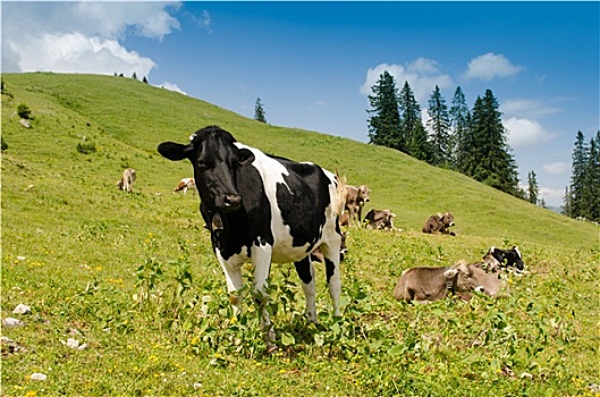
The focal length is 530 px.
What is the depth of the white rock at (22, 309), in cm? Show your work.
Opposite edges: (12, 311), (30, 311)
Physical size ≈ 24.5 cm
Size in pixels = 30 - 12 = 18 px
Depth = focal length × physical size / size in pixels = 530 × 24.5 / 18 = 721.4 cm
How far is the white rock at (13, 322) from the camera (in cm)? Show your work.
Opposite edges: (2, 322), (22, 322)
Physical size ≈ 25.7 cm
Size in pixels = 22 - 2 = 20 px
Depth = focal length × physical size / size in pixels = 530 × 25.7 / 20 = 681.0 cm
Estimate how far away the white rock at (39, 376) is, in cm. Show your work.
Opposite edges: (30, 375), (46, 377)
Physical size ≈ 16.5 cm
Size in pixels = √((46 - 30)² + (377 - 375)²) = 16 px
Depth = focal length × physical size / size in pixels = 530 × 16.5 / 16 = 546.6 cm
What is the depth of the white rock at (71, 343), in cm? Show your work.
Opposite edges: (62, 341), (77, 347)
Physical size ≈ 19.7 cm
Size in pixels = √((77 - 62)² + (347 - 341)²) = 16 px
Depth = focal length × physical size / size in pixels = 530 × 19.7 / 16 = 652.6 cm
